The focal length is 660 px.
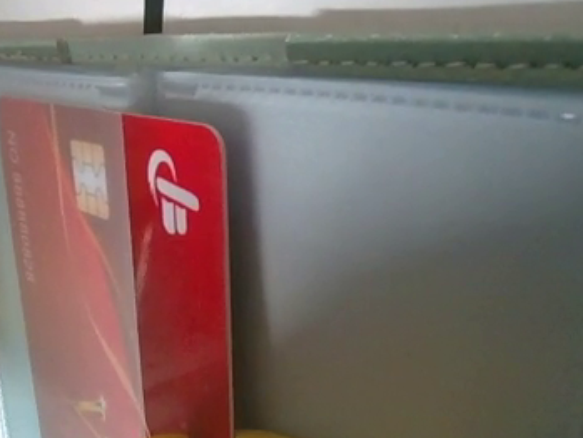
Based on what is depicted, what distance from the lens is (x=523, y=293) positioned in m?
0.065

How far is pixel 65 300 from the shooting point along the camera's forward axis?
10.7 cm

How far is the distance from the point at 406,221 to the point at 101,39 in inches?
2.26

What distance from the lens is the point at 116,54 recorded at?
0.320ft

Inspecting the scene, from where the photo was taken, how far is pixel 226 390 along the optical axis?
8.6cm

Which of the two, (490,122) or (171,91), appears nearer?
(490,122)

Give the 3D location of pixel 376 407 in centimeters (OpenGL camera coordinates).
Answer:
(1.0, -2.2, -7.8)

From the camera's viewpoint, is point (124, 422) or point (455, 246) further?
point (124, 422)

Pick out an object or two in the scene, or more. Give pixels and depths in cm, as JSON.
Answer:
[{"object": "red credit card", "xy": [166, 283], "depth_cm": 8.9}, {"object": "card holder", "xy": [416, 54], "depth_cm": 7.1}]

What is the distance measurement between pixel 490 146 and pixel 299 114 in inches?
0.82

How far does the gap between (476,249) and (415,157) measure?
0.011 m

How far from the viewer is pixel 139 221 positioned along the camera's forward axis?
9.0 cm

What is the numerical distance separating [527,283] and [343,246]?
0.019 meters

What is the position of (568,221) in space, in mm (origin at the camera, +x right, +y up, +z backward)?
(24, 0, -62)

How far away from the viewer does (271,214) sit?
80mm

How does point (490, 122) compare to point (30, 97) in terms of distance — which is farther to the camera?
point (30, 97)

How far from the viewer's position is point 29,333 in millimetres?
119

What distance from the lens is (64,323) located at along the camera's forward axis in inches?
4.31
